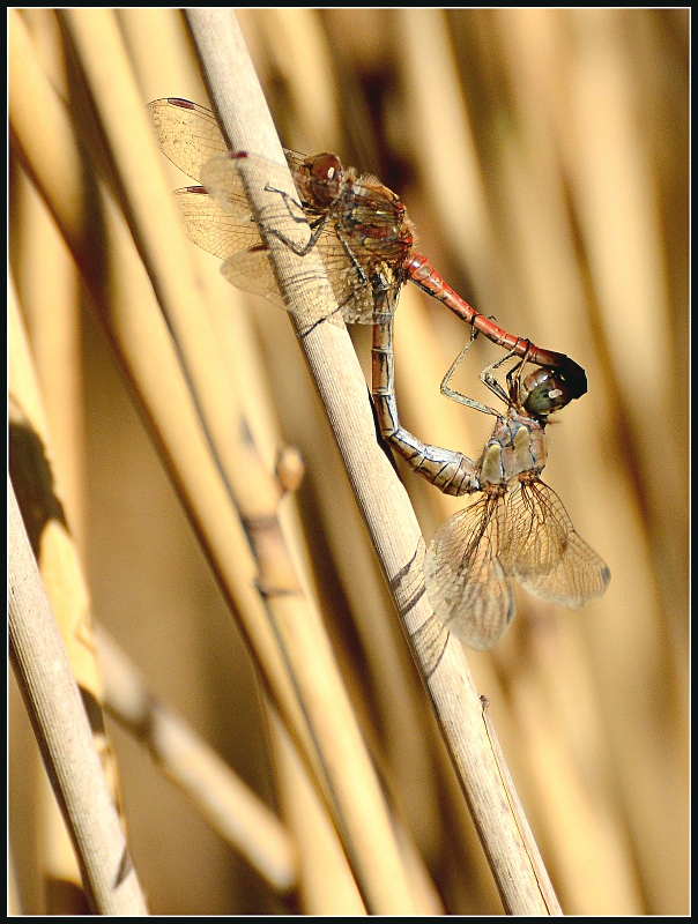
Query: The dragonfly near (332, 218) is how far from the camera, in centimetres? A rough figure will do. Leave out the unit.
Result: 7
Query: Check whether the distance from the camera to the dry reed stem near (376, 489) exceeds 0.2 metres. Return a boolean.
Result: False
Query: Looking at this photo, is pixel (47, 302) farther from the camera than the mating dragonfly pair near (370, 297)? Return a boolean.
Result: True
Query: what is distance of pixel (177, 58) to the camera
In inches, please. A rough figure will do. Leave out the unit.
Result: 3
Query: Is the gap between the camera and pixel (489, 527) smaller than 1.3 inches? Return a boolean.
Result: False
